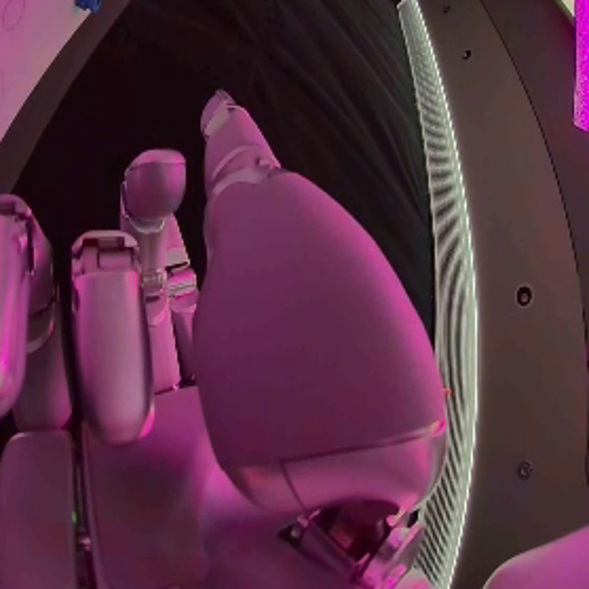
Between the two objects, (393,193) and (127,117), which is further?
(393,193)

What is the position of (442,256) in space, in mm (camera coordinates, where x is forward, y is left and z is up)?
(1509, -829, 135)

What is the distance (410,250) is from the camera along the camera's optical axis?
130.5cm

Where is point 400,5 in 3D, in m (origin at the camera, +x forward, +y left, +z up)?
(2.125, -1.189, 2.150)

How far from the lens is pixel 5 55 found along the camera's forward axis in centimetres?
9.1

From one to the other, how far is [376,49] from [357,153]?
0.877 meters

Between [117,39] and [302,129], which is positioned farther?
[302,129]

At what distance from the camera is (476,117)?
155.4cm

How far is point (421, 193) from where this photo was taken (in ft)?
4.979

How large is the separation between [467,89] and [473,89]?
0.048 meters

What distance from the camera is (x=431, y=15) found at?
1909 mm

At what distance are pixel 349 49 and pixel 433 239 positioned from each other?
3.107 ft

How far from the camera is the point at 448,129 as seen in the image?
65.24 inches

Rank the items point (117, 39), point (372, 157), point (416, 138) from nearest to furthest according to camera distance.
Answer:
point (117, 39), point (372, 157), point (416, 138)

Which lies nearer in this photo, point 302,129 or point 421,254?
point 302,129

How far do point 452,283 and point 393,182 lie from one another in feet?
1.858

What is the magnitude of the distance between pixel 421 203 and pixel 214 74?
1.275 metres

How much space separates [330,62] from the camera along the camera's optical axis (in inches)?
40.28

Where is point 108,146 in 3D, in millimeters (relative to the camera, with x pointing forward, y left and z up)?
(407, 334, 208)

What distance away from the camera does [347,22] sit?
4.085 ft

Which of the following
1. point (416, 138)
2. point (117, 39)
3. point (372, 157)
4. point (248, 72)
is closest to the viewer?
point (117, 39)

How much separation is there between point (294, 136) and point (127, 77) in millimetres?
506

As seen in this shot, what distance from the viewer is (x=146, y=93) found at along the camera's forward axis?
46.3 cm
